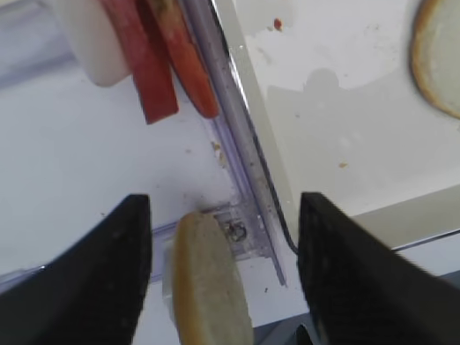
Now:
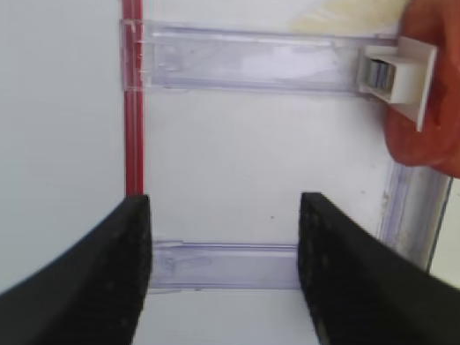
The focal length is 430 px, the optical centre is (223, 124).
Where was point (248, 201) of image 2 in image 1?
[66, 207]
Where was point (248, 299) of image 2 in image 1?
hidden
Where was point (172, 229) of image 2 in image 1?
[6, 263]
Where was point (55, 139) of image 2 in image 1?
out of view
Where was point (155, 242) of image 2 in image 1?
out of view
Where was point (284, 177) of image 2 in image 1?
[88, 169]
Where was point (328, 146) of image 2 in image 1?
[115, 119]
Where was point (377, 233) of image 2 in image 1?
[234, 188]
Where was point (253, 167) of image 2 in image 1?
[47, 171]
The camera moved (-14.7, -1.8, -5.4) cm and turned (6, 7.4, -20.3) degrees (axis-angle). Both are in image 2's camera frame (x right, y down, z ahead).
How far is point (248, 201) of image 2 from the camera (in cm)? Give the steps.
In image 1: (66, 207)
Lens distortion: small
With the camera's turn undone = (66, 207) rotated by (-6, -7.4, 20.3) degrees = (-33, 185)
Parallax in x = -33 - 248 = -281 px
Pixels from centre = -33 - 223 = -256 px
Depth = (focal length * move right - pixels from centre * move ahead) / parallax = (430 * (-14.7) - (-256) * (-5.4)) / (-281) = (-6321 - 1382.4) / (-281) = -7703.4 / (-281) = 27.4 cm
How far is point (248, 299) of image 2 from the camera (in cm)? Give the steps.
In image 1: hidden, so can't triangulate
Estimated depth: about 30.3 cm
